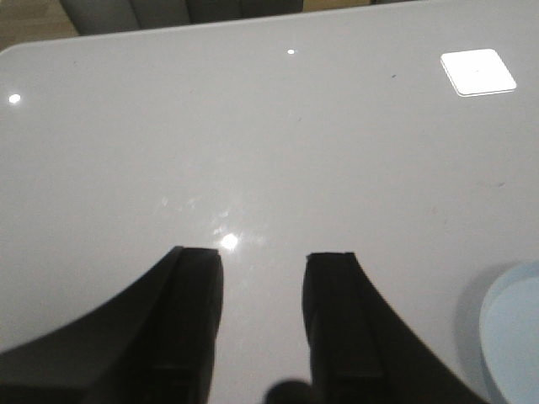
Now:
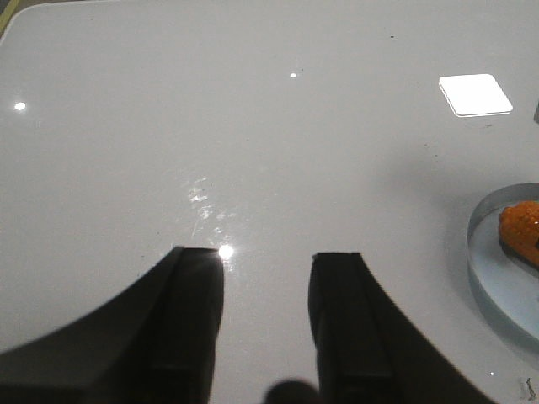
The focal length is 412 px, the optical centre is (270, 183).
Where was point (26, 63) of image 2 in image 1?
[3, 113]
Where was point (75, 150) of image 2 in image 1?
[58, 220]
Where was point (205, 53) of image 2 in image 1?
[193, 95]
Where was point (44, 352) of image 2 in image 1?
on the gripper
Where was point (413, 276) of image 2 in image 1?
hidden
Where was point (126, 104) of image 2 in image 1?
[111, 162]
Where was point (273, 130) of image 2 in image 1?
[267, 189]
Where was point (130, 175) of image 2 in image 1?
[117, 250]
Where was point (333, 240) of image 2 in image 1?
hidden
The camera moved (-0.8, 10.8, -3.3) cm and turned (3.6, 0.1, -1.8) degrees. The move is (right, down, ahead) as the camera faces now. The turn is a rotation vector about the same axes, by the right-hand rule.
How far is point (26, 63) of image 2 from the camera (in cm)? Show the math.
Match in image 1: (3, 113)
Lens distortion: small
Without the rotation = (3, 113) rotated by (-3.6, -0.1, 1.8) degrees = (6, 131)
Disparity in y = 131 - 63 = 68 px
Pixels from centre = 131 - 183 = -52 px
Depth = (focal length * move down - pixels from centre * move ahead) / disparity = (412 * 10.8 - (-52) * (-3.3)) / 68 = (4449.6 - 171.6) / 68 = 4278 / 68 = 62.9 cm
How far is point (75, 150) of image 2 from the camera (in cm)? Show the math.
Match in image 1: (58, 220)
Lens distortion: small
Without the rotation = (58, 220) rotated by (-3.6, -0.1, 1.8) degrees = (54, 240)
Disparity in y = 240 - 150 = 90 px
Pixels from centre = 240 - 183 = 57 px
Depth = (focal length * move down - pixels from centre * move ahead) / disparity = (412 * 10.8 - 57 * (-3.3)) / 90 = (4449.6 - (-188.1)) / 90 = 4637.7 / 90 = 51.5 cm
